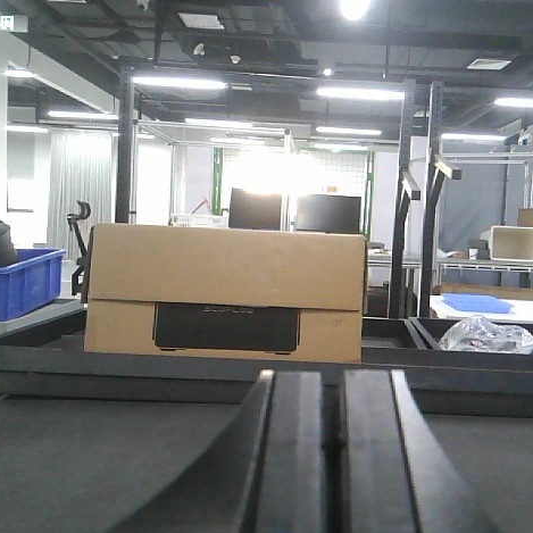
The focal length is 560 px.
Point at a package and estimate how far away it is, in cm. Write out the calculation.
Position in the image: (173, 290)
Edge pixels: (90, 287), (361, 299)
Apparent span = sqrt((361 - 90)^2 + (299 - 287)^2) = 271 px
True span: about 45.8 cm
Distance = focal length * true span / apparent span = 560 * 45.8 / 271 = 94.6 cm
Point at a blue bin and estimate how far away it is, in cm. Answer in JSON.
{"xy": [5, 292], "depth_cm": 160.5}
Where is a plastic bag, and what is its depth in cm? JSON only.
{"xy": [474, 334], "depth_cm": 173.0}
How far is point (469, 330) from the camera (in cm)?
177.1
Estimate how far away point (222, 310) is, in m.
0.973
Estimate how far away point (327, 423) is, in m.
0.092
